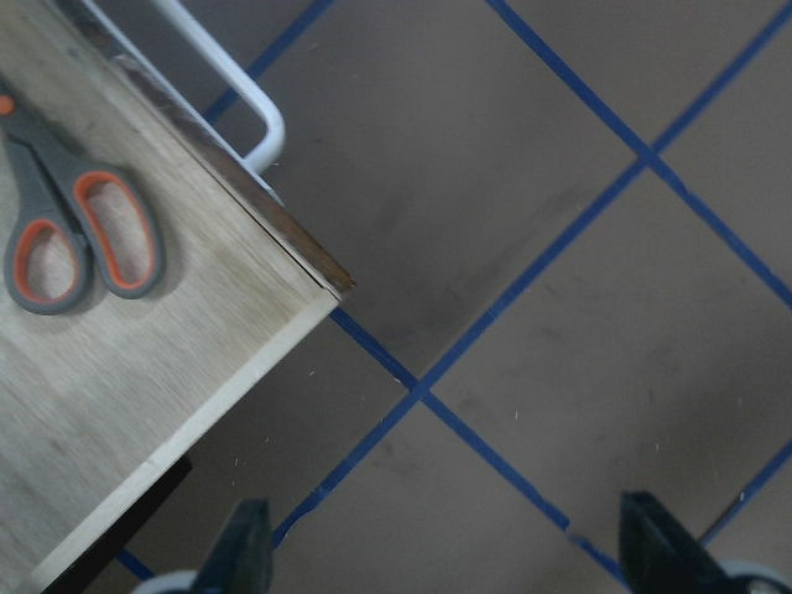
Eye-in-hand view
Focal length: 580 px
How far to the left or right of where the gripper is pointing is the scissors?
18.3 centimeters left

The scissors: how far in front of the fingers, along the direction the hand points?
about 13.9 centimeters

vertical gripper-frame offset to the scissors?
10.2 centimeters up

